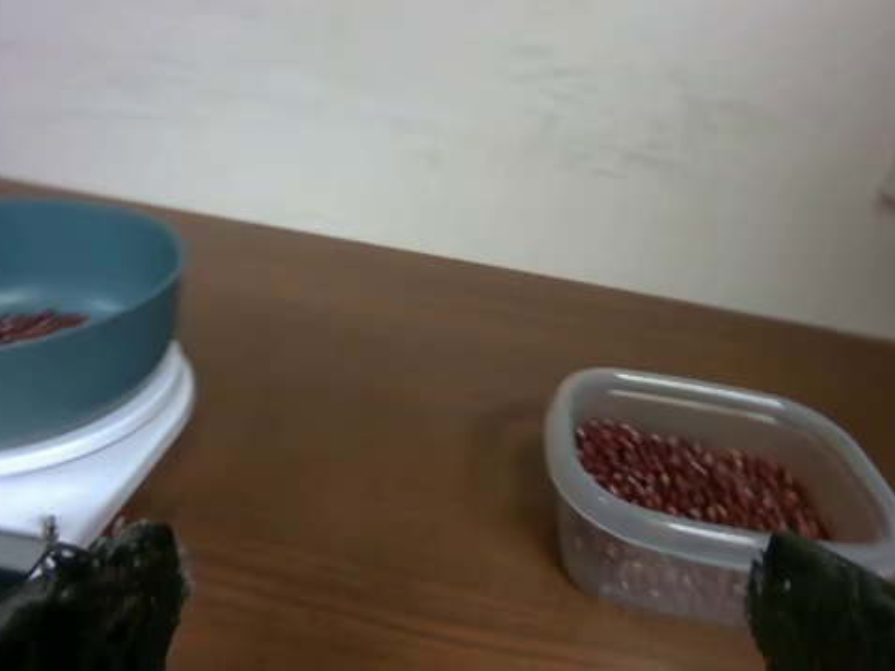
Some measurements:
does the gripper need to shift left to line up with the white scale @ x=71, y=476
Yep.
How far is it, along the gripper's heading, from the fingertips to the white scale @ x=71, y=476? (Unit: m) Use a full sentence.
The white scale @ x=71, y=476 lies ahead of the gripper tips, along the gripper axis, by 0.151 m.
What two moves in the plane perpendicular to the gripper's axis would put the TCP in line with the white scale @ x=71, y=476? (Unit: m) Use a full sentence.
To center the white scale @ x=71, y=476 on the tool axis, the gripper moves 0.186 m left and 0.103 m down.
